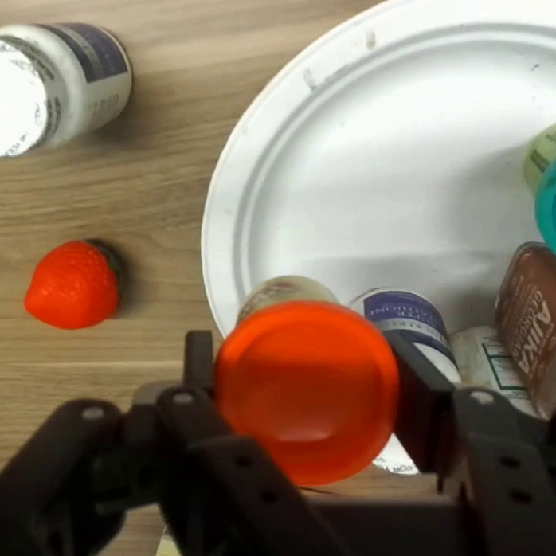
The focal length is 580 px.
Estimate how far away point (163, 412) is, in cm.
12.0
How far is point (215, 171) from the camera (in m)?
0.255
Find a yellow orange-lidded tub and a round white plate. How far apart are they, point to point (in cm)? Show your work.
Yellow orange-lidded tub: at (307, 407), depth ≈ 15.2 cm
Round white plate: at (371, 157), depth ≈ 25.6 cm
Offset in the image plane ≈ 10.1 cm
Depth offset = 25.6 − 15.2 = 10.4 cm
Straight-line distance = √(offset in the image plane² + depth offset²) = √(10.1² + 10.4²) = 14.5 cm
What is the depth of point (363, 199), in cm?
26.5
